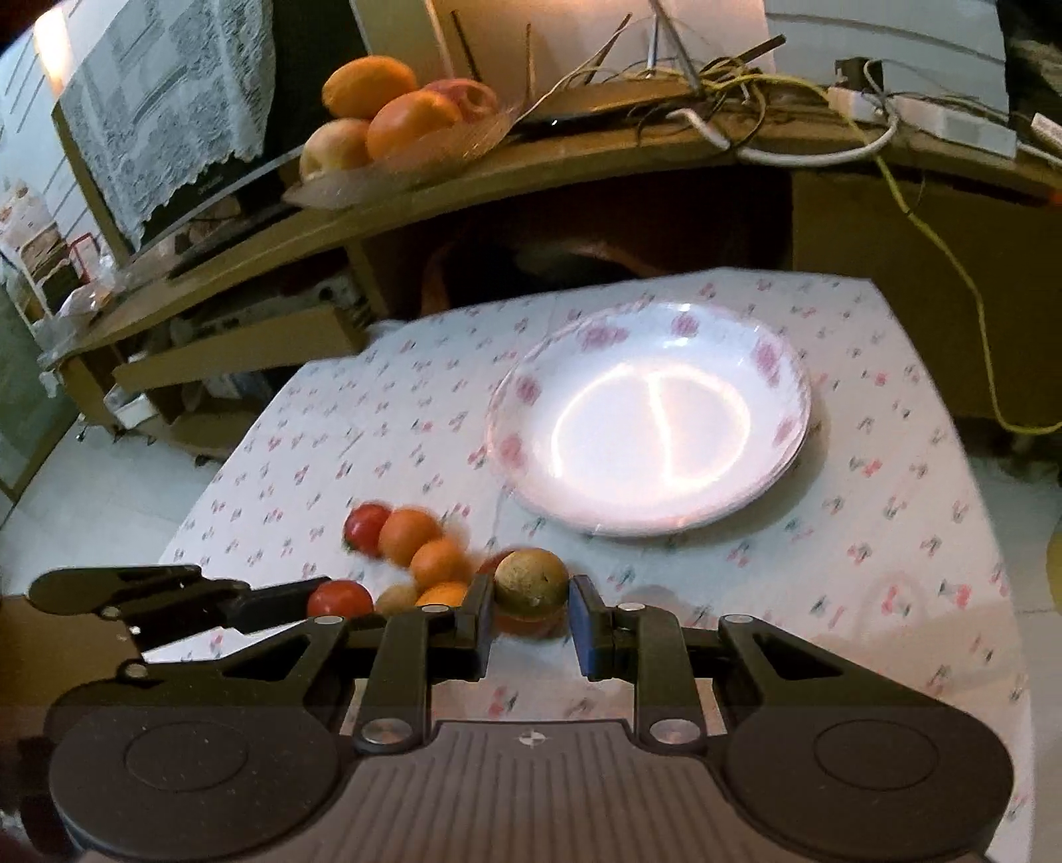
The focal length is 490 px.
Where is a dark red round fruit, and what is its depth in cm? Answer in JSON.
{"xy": [363, 526], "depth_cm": 26.6}
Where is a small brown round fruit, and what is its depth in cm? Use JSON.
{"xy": [532, 576], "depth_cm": 12.9}
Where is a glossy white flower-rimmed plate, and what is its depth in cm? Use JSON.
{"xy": [647, 417], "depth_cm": 28.2}
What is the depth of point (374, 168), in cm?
32.4
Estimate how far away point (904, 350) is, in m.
0.258
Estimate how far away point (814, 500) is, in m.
0.217
